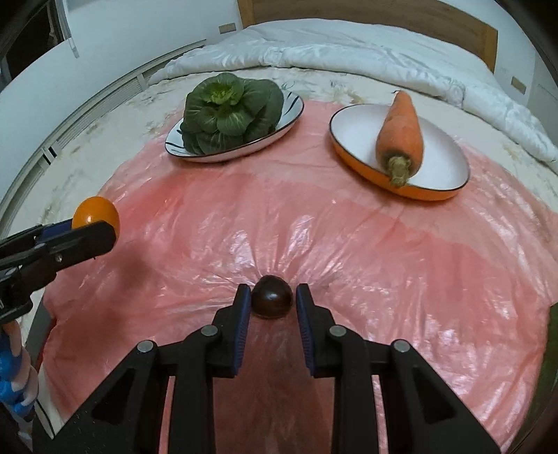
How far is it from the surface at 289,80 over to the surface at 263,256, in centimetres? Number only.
39.9
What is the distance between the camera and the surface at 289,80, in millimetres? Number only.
364
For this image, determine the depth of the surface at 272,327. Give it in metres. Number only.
0.123
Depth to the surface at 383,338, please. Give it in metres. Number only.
0.108
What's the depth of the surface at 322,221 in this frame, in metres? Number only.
0.162
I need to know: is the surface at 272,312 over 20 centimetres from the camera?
No
